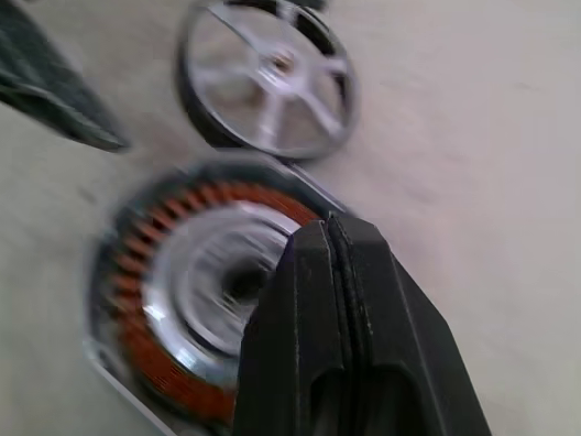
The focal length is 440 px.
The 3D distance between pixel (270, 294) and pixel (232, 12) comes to 4.8 inches.
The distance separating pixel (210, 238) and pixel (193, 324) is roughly 0.9 inches.
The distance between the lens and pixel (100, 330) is 4.4 inches.
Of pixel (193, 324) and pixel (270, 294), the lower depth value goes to pixel (270, 294).
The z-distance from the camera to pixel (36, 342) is 4.5 inches.
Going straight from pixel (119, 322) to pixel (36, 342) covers 1.0 inches.
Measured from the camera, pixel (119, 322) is 4.4 inches away.
